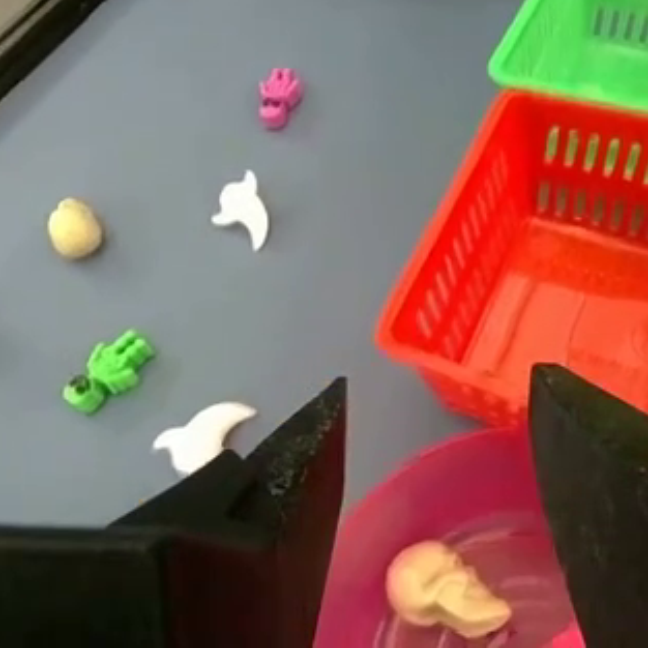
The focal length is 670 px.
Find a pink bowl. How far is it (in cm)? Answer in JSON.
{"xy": [458, 499], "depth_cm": 19.5}
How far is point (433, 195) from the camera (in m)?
0.285
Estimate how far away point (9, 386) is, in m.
0.264
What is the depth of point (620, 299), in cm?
24.3
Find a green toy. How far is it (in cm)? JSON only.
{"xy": [116, 359], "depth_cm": 25.1}
